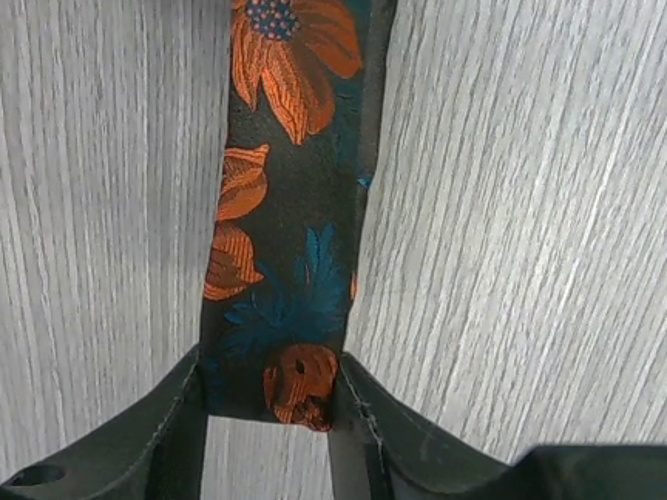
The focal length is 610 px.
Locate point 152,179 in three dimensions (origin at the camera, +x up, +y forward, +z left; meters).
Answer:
(0.021, 0.181, 0.055)

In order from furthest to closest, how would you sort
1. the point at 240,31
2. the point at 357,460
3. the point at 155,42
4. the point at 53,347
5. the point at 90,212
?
1. the point at 53,347
2. the point at 90,212
3. the point at 155,42
4. the point at 240,31
5. the point at 357,460

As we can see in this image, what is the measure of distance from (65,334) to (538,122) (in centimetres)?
16.7

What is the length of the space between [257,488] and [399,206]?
12.4cm

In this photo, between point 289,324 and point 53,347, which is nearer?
point 289,324

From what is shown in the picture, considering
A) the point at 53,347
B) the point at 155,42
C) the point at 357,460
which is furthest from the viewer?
the point at 53,347

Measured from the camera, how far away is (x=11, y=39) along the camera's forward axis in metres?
0.169

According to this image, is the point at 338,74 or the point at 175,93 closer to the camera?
the point at 338,74

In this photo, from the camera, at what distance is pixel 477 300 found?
0.185 metres

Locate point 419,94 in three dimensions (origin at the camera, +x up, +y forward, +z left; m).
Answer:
(0.041, 0.164, -0.022)

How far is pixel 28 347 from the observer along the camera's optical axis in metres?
0.211

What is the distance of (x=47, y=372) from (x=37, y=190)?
0.234ft

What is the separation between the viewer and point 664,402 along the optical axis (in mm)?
192

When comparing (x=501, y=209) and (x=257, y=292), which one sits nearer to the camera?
(x=257, y=292)

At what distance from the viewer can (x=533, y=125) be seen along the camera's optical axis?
164 mm

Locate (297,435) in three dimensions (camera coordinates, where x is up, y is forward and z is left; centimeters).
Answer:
(-6.7, 21.3, 1.3)

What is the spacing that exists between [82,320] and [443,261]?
12.3 centimetres

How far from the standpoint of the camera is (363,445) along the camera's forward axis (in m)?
0.087

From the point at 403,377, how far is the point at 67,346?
11.9 cm

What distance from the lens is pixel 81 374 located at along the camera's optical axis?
21.3cm

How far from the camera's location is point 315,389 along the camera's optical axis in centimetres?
12.7

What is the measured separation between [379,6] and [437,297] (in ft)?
0.313

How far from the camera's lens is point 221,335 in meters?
0.123
